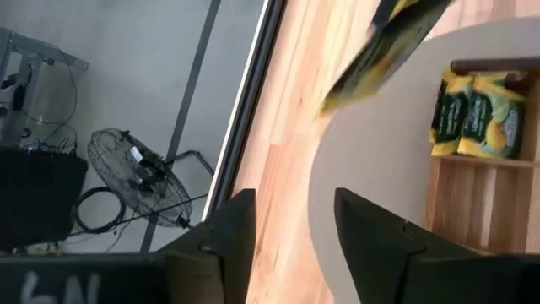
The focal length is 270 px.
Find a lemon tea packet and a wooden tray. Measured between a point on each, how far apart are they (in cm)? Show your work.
Lemon tea packet: pixel (490, 140), depth ≈ 22.3 cm
Wooden tray: pixel (484, 190), depth ≈ 25.7 cm
Gap in the image plane ≈ 5.1 cm
Depth gap = 25.7 − 22.3 = 3.4 cm
Straight-line distance = √(gap in the image plane² + depth gap²) = √(5.1² + 3.4²) = 6.1 cm
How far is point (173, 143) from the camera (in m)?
1.62
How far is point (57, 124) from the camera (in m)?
2.21
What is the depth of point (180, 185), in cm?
132.5
